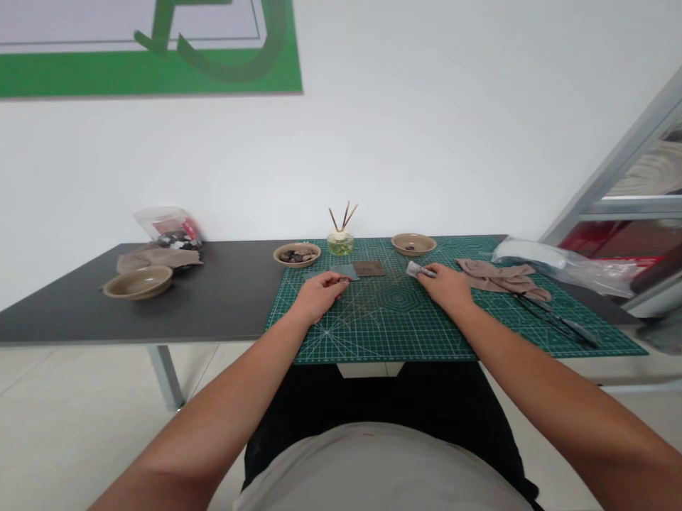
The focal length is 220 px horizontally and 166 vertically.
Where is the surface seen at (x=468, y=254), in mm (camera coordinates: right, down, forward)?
(335, -2, 580)

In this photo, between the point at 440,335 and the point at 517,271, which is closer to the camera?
the point at 440,335

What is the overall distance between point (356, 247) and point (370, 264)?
103 millimetres

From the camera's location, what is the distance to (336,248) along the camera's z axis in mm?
593

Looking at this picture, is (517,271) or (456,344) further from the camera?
(517,271)

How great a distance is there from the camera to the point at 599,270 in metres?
0.492

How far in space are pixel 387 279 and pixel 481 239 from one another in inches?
14.59

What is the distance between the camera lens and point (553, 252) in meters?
0.516

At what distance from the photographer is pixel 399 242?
61.0 centimetres

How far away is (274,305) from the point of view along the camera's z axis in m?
0.433

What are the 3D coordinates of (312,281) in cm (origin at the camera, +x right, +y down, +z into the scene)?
(-5.2, 6.2, 40.0)

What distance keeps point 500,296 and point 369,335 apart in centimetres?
28.9

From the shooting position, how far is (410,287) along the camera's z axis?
47.1cm

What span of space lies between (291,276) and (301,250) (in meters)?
0.096

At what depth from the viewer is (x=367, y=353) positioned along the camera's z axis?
34.2cm

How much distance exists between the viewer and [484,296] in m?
0.441

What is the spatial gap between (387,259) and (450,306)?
23.5 centimetres

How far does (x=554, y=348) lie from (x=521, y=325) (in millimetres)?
53

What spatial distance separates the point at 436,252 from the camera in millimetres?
596

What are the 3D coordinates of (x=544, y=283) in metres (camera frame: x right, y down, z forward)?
(0.443, 0.082, 0.477)
